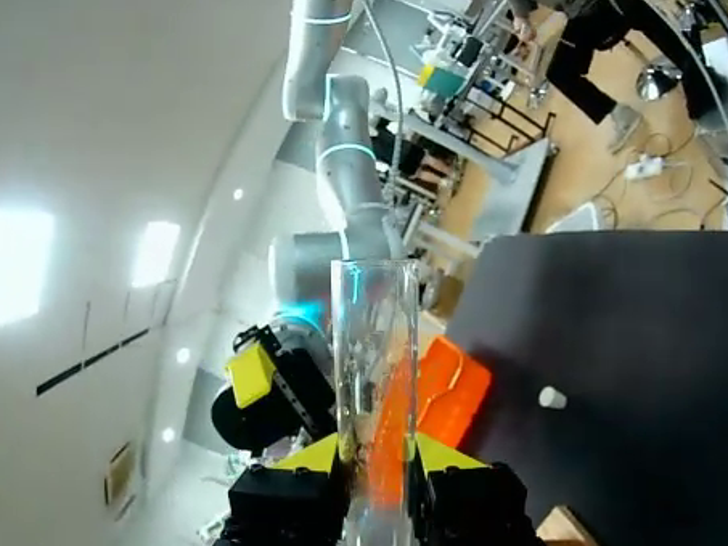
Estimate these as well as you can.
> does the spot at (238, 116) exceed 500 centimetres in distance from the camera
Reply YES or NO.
NO
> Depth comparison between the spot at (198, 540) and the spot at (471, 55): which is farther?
the spot at (198, 540)
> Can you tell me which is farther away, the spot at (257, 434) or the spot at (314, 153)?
the spot at (314, 153)
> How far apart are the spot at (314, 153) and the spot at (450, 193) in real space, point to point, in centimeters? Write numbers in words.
two hundred thirty-eight centimetres
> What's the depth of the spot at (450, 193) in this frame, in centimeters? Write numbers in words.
four hundred seventeen centimetres
